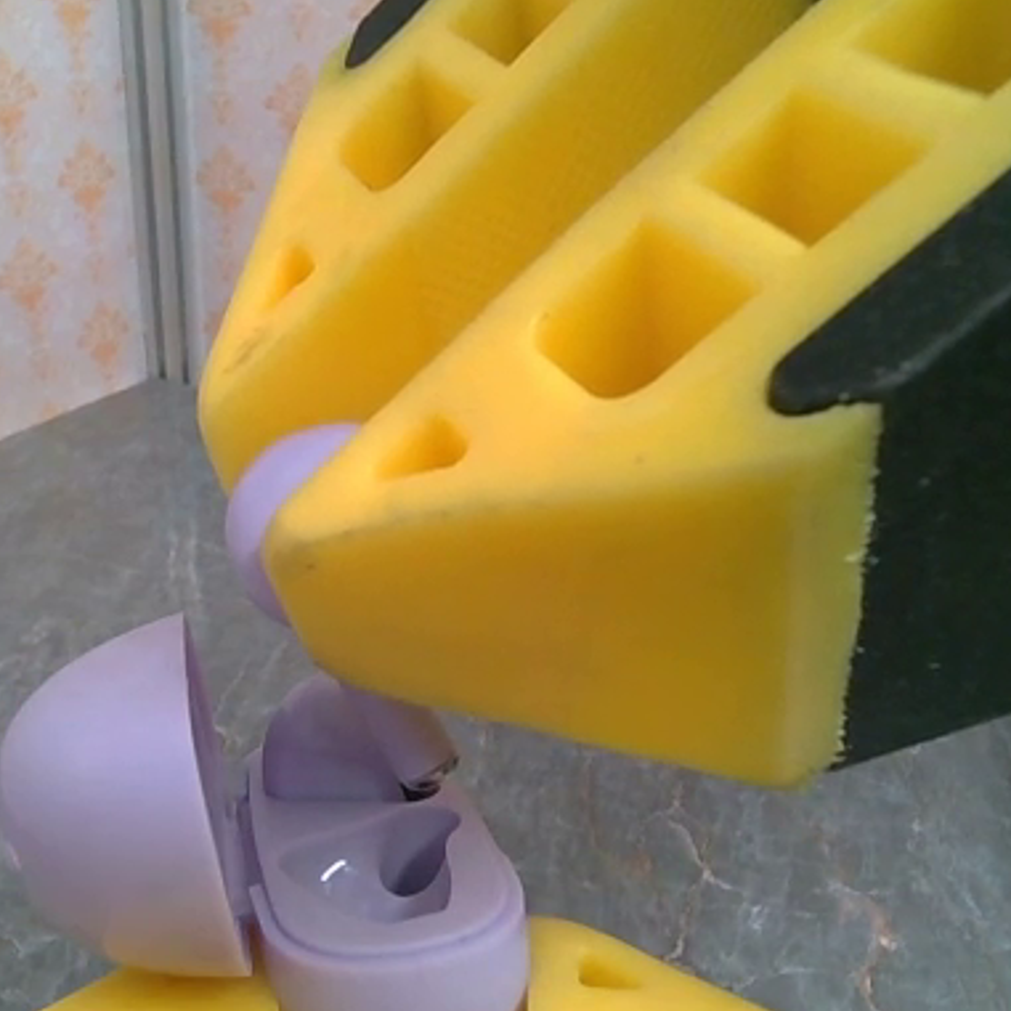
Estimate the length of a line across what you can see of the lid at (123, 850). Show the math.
Physical size ~ 2.3 cm
Endpoints: (77, 658), (152, 970)
Size in pixels = sqrt((152 - 77)**2 + (970 - 658)**2) = 321 px
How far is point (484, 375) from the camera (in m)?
0.06
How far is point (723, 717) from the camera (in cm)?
6.7
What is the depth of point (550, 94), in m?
0.07
